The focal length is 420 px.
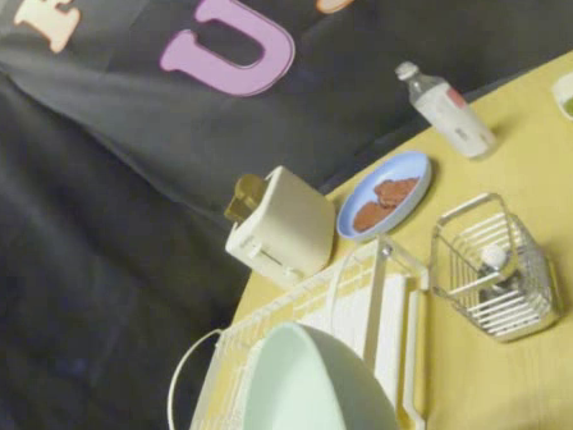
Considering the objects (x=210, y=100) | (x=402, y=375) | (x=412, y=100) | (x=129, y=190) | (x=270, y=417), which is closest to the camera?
(x=270, y=417)

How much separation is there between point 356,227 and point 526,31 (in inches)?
21.85

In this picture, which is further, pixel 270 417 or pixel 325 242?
pixel 325 242

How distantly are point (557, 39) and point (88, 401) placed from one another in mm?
1304

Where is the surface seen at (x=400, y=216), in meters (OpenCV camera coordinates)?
(0.163, 0.001, 0.590)

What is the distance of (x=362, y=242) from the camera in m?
0.658

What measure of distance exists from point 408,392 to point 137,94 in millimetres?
1000

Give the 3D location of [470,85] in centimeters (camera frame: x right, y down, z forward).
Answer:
(35.9, -33.6, 79.9)

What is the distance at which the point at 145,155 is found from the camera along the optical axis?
3.779 ft

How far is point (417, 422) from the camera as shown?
0.321 m

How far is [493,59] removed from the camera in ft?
2.404

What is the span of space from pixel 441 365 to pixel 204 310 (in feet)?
2.778

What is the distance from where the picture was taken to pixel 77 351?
0.853m

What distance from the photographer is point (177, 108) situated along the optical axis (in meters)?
1.022

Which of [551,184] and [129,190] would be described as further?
[129,190]

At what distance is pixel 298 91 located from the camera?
931 millimetres

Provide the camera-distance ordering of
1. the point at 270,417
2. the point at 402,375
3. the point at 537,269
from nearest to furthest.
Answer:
1. the point at 270,417
2. the point at 537,269
3. the point at 402,375

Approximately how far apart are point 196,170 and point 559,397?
42.59 inches

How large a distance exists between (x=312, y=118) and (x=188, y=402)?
82.9 cm

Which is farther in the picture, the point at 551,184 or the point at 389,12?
the point at 389,12

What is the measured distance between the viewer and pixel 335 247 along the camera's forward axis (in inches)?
29.03

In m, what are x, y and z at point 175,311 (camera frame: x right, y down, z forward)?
(-0.301, 0.271, 1.057)

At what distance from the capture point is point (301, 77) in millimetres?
900
